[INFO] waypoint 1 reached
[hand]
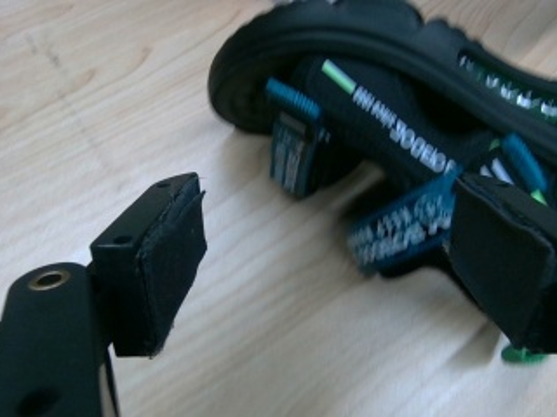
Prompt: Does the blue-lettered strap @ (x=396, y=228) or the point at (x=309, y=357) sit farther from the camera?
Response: In this photo, of the blue-lettered strap @ (x=396, y=228) and the point at (x=309, y=357), the more distant one is the point at (x=309, y=357).

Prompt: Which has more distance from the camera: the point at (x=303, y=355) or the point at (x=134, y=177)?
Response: Given the point at (x=134, y=177) and the point at (x=303, y=355), the farther one from the lens is the point at (x=134, y=177).

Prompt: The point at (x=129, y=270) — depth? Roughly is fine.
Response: The range from the camera to the point at (x=129, y=270) is 7 cm.

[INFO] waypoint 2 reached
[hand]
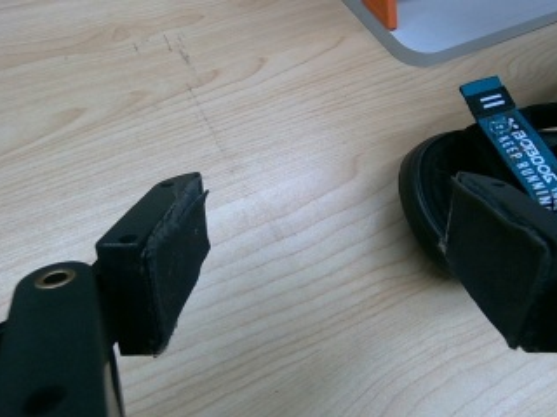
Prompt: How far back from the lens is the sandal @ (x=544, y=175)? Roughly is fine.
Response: The depth at the sandal @ (x=544, y=175) is 14 cm.

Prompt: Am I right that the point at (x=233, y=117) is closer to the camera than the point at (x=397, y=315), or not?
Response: No.

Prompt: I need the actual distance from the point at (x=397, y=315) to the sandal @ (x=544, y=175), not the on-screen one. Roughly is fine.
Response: In the real scene, the point at (x=397, y=315) and the sandal @ (x=544, y=175) are separated by 9 cm, point to point.

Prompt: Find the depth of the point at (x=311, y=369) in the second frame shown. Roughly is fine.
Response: The point at (x=311, y=369) in the second frame shown lies at roughly 16 cm from the camera.

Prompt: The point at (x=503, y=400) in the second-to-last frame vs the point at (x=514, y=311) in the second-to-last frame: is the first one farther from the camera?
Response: Yes.

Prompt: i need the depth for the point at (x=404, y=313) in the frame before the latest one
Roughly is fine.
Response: Seen from the camera, the point at (x=404, y=313) in the frame before the latest one lies at a depth of 16 cm.

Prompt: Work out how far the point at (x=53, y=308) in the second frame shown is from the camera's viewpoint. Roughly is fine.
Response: The photo places the point at (x=53, y=308) in the second frame shown at a depth of 7 cm.

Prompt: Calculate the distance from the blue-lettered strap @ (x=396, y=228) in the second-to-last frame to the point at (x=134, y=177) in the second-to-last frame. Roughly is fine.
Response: In the real scene, the blue-lettered strap @ (x=396, y=228) in the second-to-last frame and the point at (x=134, y=177) in the second-to-last frame are separated by 13 cm, point to point.

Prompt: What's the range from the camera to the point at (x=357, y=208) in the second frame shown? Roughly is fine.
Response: The point at (x=357, y=208) in the second frame shown is at a depth of 20 cm.

